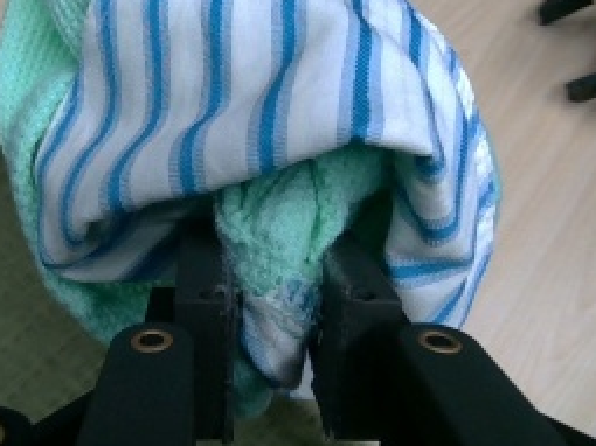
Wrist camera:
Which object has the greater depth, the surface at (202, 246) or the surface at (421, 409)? Seen from the camera, of the surface at (202, 246) and the surface at (421, 409) the further one is the surface at (202, 246).
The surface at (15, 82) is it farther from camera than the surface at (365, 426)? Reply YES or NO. YES
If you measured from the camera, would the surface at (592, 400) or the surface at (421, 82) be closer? Of the surface at (592, 400) and the surface at (421, 82), the camera is closer to the surface at (421, 82).
